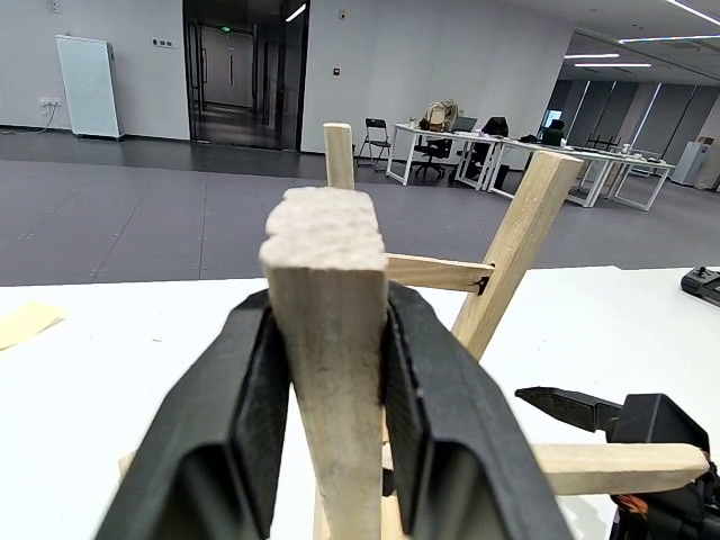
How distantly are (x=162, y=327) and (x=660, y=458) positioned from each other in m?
0.384

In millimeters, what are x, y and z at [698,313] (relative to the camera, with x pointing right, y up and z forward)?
(587, -57, 574)

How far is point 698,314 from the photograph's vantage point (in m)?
0.569

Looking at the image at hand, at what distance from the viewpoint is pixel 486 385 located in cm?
6.0

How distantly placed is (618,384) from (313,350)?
17.50 inches

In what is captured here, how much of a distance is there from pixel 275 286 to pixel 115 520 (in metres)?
0.041

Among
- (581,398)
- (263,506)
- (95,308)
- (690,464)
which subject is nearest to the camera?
(263,506)

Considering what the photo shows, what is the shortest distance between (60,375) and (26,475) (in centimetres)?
9.1

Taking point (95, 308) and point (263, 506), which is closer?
point (263, 506)

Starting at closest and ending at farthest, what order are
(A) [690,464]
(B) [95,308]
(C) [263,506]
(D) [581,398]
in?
(C) [263,506]
(A) [690,464]
(D) [581,398]
(B) [95,308]

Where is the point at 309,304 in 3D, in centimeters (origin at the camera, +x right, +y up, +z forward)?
(-0.8, -0.5, 6.8)

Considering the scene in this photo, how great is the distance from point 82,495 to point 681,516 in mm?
325

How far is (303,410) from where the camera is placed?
86mm

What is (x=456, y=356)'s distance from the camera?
0.063 m

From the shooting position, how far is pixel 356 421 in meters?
0.087

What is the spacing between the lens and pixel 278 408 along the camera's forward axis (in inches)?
2.92

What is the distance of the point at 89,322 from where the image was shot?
1.115ft

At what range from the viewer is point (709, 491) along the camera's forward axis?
154 mm

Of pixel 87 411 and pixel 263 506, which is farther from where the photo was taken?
pixel 87 411

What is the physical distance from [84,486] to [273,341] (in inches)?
9.27

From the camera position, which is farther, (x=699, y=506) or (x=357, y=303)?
(x=699, y=506)

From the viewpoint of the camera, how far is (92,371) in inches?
11.40

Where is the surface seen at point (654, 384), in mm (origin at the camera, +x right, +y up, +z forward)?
(345, -119, 388)
